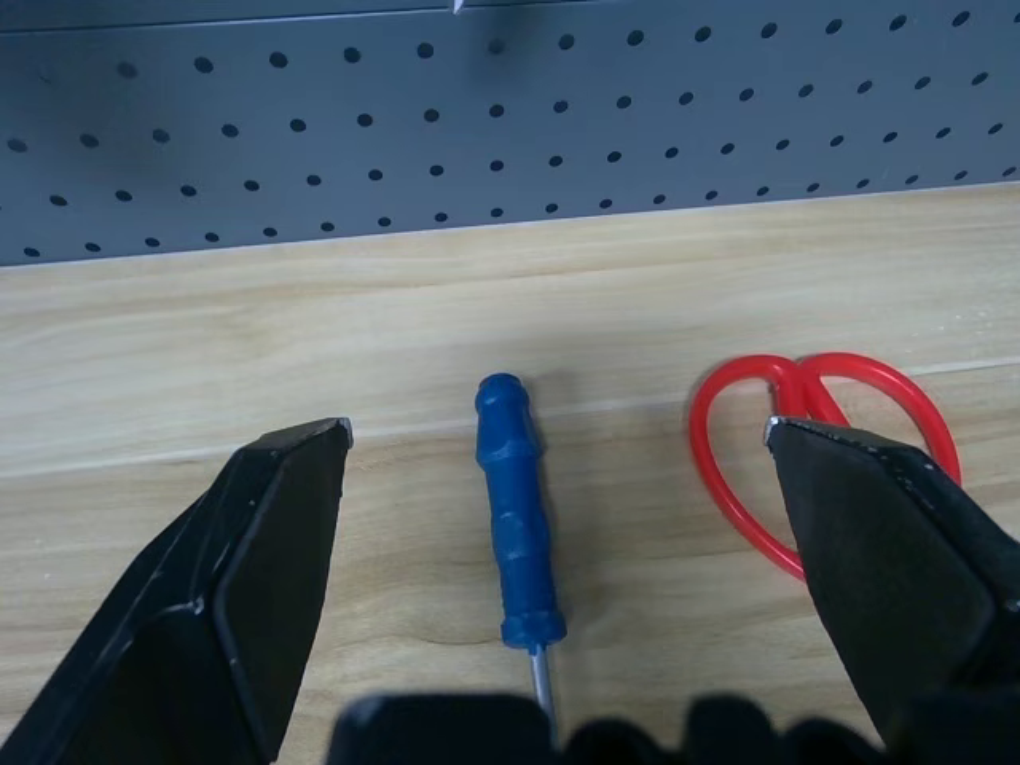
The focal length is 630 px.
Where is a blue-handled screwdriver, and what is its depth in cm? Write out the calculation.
Position in the image: (518, 510)
Edges: (497, 560), (550, 552)
Size in the image = √((550 - 497)² + (560 - 552)²) = 54 px
Actual size ≈ 1.6 cm
Depth = focal length · actual size / size in the image = 630 · 1.6 / 54 = 18.7 cm
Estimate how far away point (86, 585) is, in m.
0.20
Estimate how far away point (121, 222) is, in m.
0.25
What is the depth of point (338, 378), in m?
0.23
